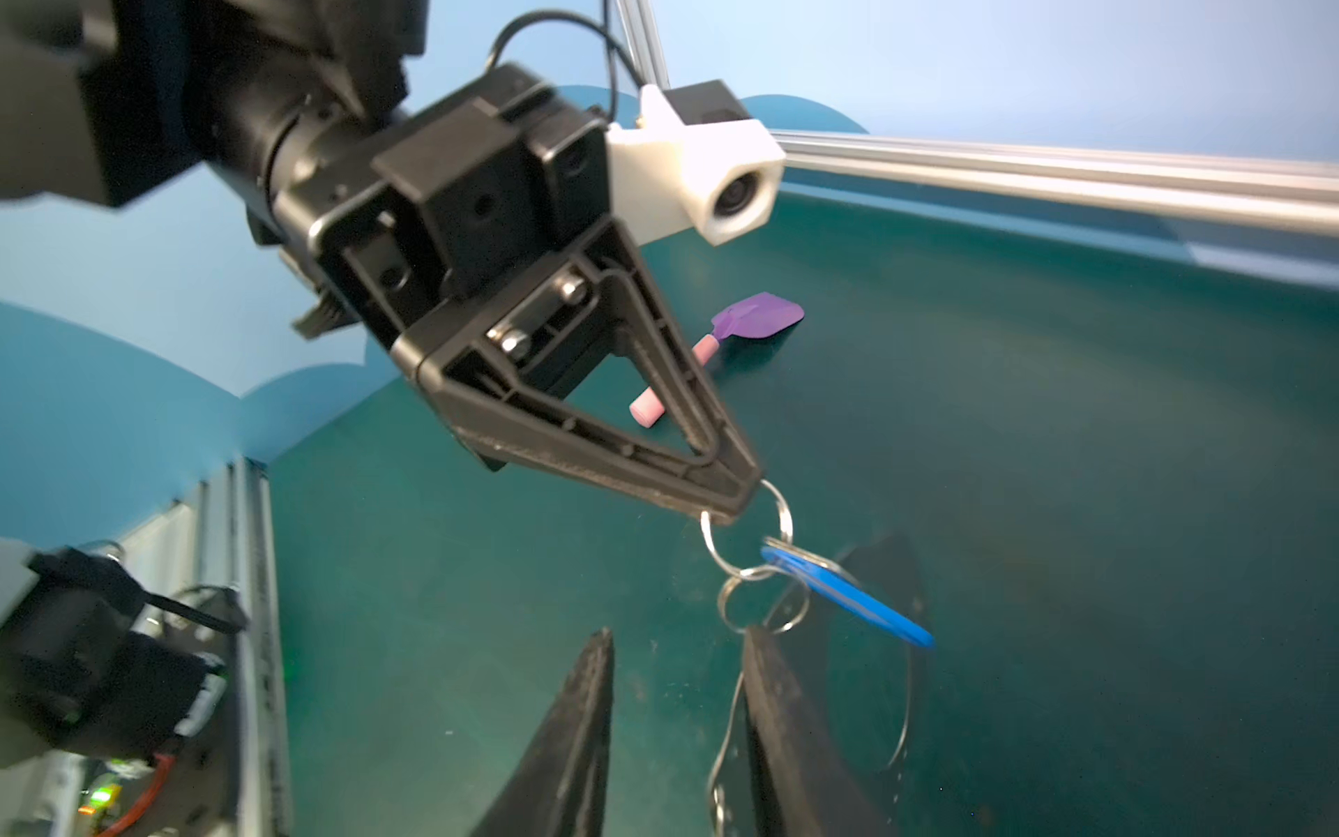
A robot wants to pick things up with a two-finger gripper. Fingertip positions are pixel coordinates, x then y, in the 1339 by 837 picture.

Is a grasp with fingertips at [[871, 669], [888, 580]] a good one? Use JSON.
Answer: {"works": true}

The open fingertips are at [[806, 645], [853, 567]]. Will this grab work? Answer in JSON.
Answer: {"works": true}

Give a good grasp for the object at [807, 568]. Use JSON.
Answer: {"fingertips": [[831, 637], [850, 578]]}

